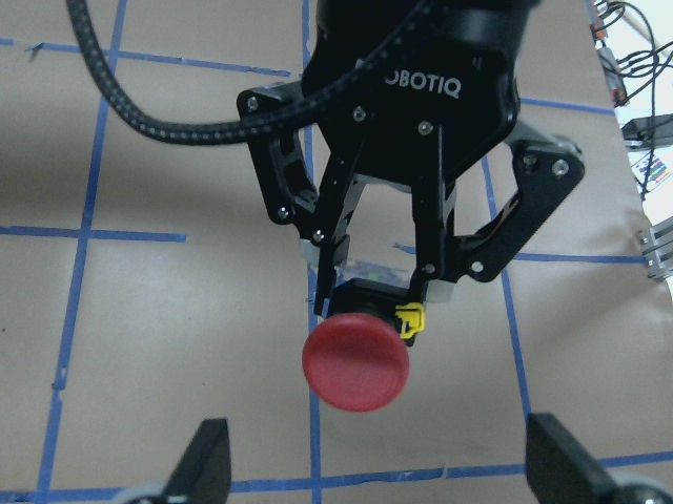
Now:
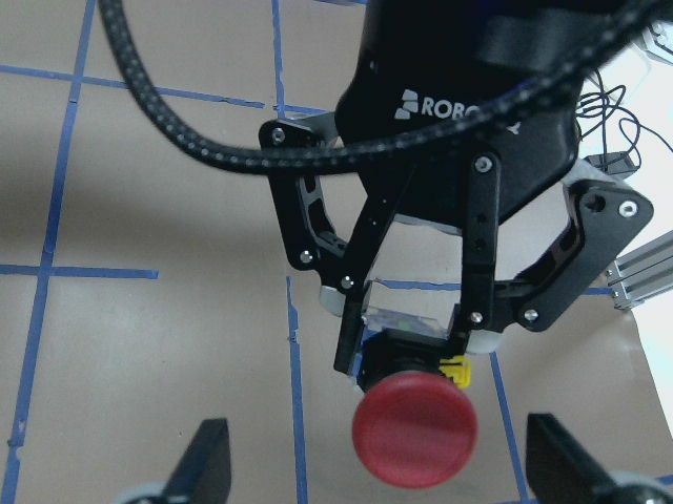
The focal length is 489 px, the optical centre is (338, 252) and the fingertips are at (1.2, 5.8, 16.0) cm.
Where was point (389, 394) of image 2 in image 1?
[330, 330]
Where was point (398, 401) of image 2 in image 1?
[338, 336]
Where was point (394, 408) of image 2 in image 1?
[336, 343]
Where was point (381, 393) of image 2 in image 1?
[324, 329]
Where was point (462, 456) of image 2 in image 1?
[394, 385]
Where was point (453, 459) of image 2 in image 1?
[388, 387]
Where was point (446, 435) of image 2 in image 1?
[380, 366]
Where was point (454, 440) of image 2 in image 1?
[387, 371]
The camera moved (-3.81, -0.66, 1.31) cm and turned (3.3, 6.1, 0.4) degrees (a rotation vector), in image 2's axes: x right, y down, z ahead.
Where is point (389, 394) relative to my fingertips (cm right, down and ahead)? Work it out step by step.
Same point in image 1: (330, 330)
Lens distortion: small
Corrected for the turn = (330, 330) rotated by (-3.3, -6.1, -0.4) degrees = (278, 360)
Parallax in x = 278 - 389 = -111 px
Pixels from centre = 278 - 338 = -60 px
Depth = (focal length * move right - pixels from centre * move ahead) / parallax = (489 * (-3.81) - (-60) * 1.31) / (-111) = (-1863.09 - (-78.6)) / (-111) = -1784.49 / (-111) = 16.1 cm
Right of the camera = (x - centre x) * depth / focal length = (389 - 338) * 16.1 / 489 = 1.7 cm
Down from the camera = (y - centre y) * depth / focal length = (394 - 252) * 16.1 / 489 = 4.7 cm
Offset = (right, down, depth) - fingertips = (1.7, 4.7, 16.1) - (1.2, 5.8, 16.0) = (0.5, -1.1, 0.1) cm
Between the fingers? maybe
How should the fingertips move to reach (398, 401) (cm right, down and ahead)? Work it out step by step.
Same point in image 1: (338, 336)
Lens distortion: small
Corrected for the turn = (338, 336) rotated by (-3.3, -6.1, -0.4) degrees = (286, 366)
Parallax in x = 286 - 398 = -112 px
Pixels from centre = 286 - 338 = -52 px
Depth = (focal length * move right - pixels from centre * move ahead) / parallax = (489 * (-3.81) - (-52) * 1.31) / (-112) = (-1863.09 - (-68.12)) / (-112) = -1794.97 / (-112) = 16.0 cm
Right of the camera = (x - centre x) * depth / focal length = (398 - 338) * 16.0 / 489 = 2.0 cm
Down from the camera = (y - centre y) * depth / focal length = (401 - 252) * 16.0 / 489 = 4.9 cm
Offset = (right, down, depth) - fingertips = (2.0, 4.9, 16.0) - (1.2, 5.8, 16.0) = (0.8, -0.9, 0.0) cm
Between the fingers? yes
